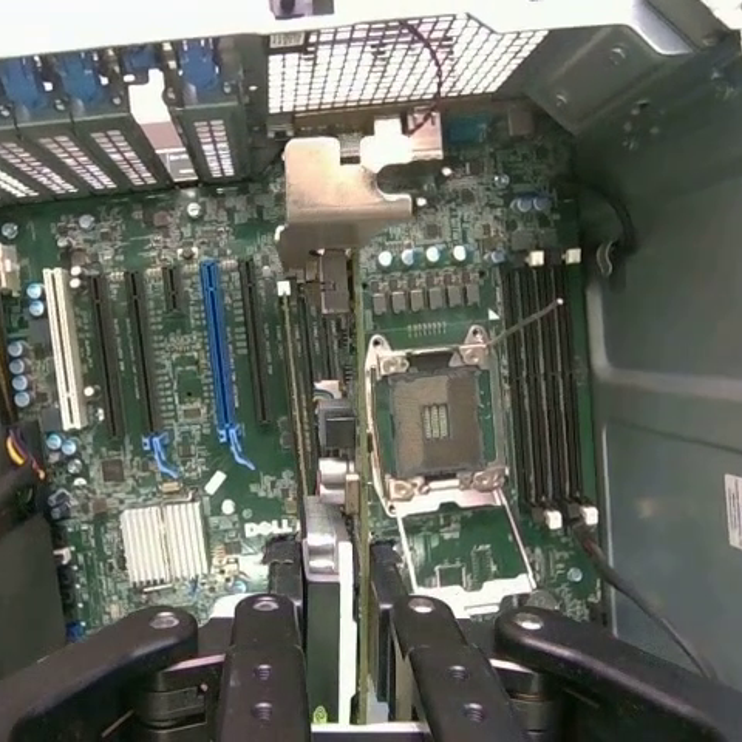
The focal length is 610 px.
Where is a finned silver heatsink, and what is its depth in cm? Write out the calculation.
Location: (161, 534)
Edges: (126, 548), (203, 539)
Size in pixels = √((203 - 126)² + (548 - 539)²) = 78 px
Real size ≈ 4.3 cm
Depth = focal length × real size / size in pixels = 610 × 4.3 / 78 = 33.6 cm
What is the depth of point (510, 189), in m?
0.337
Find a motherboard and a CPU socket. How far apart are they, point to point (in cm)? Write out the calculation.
Motherboard: at (167, 351), depth ≈ 33.5 cm
CPU socket: at (432, 410), depth ≈ 34.1 cm
Difference across the image ≈ 15.0 cm
Depth difference = 34.1 - 33.5 = 0.6 cm
Total distance = √(difference across the image² + depth difference²) = √(15.0² + 0.6²) = 15.0 cm
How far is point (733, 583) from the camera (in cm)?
25.1
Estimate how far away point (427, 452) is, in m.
0.342
